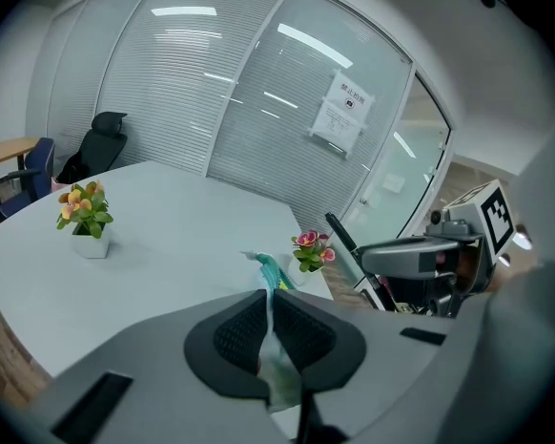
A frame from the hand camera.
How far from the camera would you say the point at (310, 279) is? I'd say 42.4cm.
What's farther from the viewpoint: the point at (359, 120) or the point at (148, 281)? My answer is the point at (359, 120).
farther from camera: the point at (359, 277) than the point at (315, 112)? yes
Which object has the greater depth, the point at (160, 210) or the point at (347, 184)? the point at (347, 184)
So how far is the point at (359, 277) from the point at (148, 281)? ~230.3cm
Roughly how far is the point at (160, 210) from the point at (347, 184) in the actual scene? That's roughly 116.0cm.
